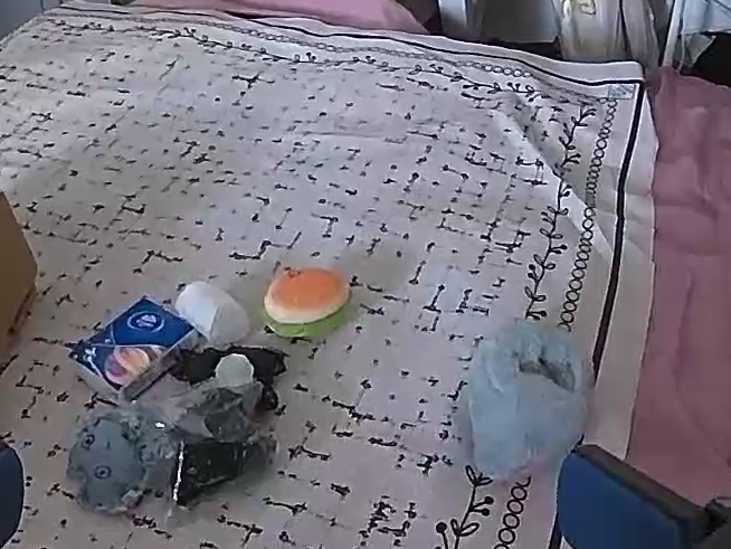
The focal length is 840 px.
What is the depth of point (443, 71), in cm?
86.6
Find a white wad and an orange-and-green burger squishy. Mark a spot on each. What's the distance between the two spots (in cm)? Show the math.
White wad: pixel (214, 311), depth ≈ 54.4 cm
Orange-and-green burger squishy: pixel (309, 300), depth ≈ 55.4 cm
Gap across the image ≈ 6.3 cm
Depth gap = 55.4 - 54.4 = 1.0 cm
Total distance = √(gap across the image² + depth gap²) = √(6.3² + 1.0²) = 6.4 cm
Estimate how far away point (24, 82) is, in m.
0.913
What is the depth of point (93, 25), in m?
1.015
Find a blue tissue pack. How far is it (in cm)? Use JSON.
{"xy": [135, 348], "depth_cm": 53.9}
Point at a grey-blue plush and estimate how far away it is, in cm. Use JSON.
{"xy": [113, 462], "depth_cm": 46.4}
